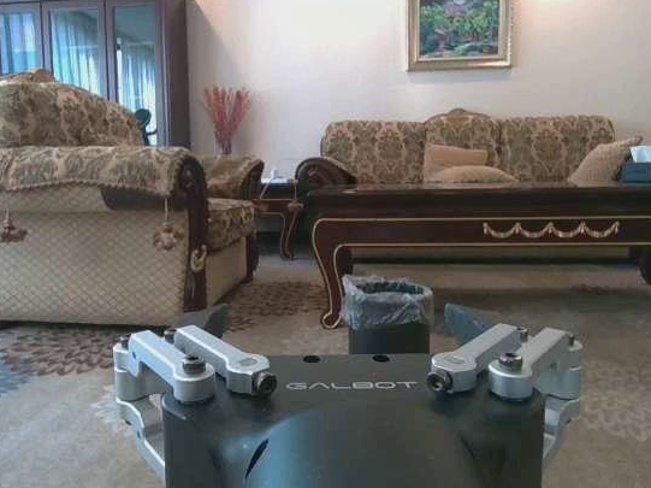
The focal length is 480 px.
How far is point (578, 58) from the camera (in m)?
3.620
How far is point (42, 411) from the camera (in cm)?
117.5
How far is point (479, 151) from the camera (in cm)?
342.7
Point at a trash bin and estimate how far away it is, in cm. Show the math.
Pixel: (388, 312)
Opposite edges: (344, 314), (432, 314)
Span in the image = 432 − 344 = 88 px
Actual span ≈ 22.3 cm
Distance = focal length × actual span / span in the image = 480 × 22.3 / 88 = 121.6 cm
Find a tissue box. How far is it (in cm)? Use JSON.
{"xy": [634, 171], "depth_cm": 196.4}
